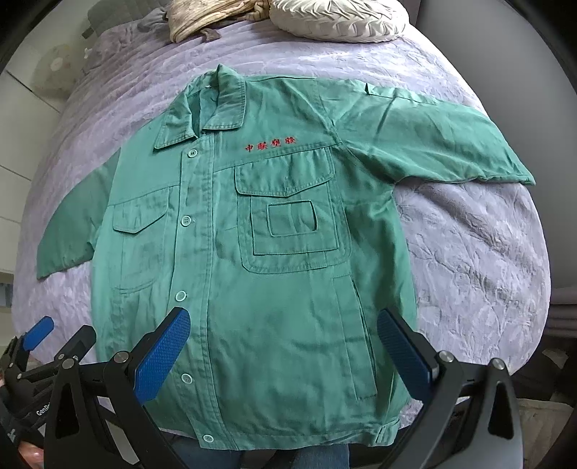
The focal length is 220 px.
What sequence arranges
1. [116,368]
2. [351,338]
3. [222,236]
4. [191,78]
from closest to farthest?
[116,368] < [351,338] < [222,236] < [191,78]

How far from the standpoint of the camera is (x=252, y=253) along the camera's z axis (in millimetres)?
267

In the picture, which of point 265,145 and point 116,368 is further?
point 265,145

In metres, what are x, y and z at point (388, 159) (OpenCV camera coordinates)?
(0.133, -0.110, 0.247)

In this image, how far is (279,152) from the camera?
29.3 cm

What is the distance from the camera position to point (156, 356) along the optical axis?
74 mm

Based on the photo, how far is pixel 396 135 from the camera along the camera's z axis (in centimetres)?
25.9

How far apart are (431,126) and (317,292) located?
0.972 feet

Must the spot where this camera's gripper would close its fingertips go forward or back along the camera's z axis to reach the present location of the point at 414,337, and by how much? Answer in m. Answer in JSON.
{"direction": "back", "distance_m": 0.051}

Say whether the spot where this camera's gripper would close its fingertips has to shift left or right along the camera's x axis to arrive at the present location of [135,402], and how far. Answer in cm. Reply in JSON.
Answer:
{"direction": "left", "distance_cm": 4.8}

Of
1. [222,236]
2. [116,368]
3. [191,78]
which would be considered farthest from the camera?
[191,78]

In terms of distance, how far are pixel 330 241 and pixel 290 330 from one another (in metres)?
0.11

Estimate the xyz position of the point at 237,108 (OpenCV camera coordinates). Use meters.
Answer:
(-0.077, -0.229, 0.318)

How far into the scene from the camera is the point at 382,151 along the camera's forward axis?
0.26 meters

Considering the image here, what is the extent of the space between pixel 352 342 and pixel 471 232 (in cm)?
22.7

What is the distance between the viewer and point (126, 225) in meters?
0.32

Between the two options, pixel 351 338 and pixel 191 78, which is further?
pixel 191 78

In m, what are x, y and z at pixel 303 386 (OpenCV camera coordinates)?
(0.021, 0.149, 0.201)

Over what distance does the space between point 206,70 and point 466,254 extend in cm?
61.1

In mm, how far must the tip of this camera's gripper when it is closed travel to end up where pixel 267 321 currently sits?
108

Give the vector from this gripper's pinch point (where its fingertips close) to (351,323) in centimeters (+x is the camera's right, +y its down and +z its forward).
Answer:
(7.0, 4.6, 8.9)

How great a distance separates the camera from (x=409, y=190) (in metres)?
0.26

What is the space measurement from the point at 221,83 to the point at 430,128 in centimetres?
35.7

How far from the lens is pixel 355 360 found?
0.20m

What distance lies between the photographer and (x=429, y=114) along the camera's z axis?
0.25 meters

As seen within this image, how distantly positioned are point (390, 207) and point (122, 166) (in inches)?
18.69

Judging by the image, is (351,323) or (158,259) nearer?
(351,323)
